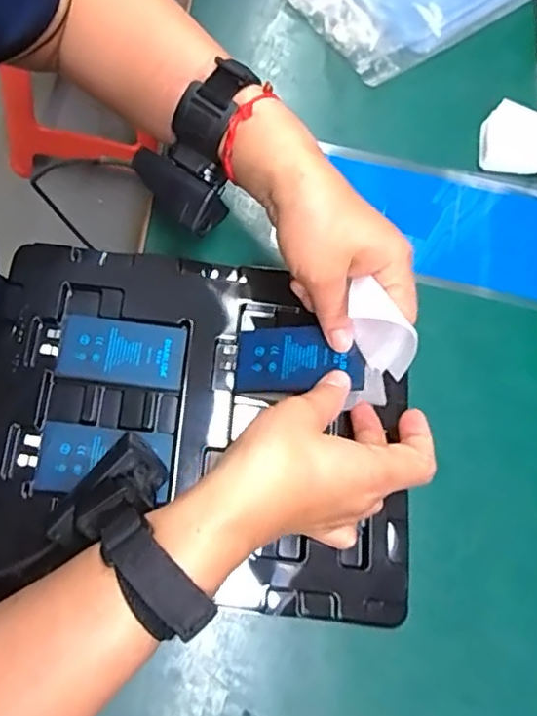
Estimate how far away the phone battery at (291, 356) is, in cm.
39.7
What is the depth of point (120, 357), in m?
0.418
